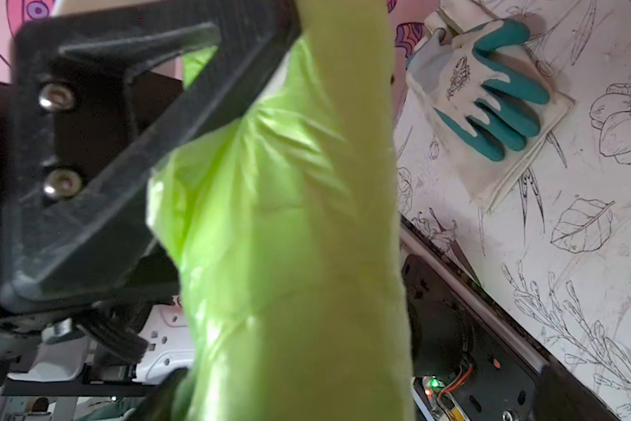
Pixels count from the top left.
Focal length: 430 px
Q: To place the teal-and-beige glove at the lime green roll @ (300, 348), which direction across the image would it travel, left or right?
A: left
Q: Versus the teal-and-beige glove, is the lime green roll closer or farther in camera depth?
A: closer
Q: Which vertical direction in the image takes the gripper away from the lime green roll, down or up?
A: down
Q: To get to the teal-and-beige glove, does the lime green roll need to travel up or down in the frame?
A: up
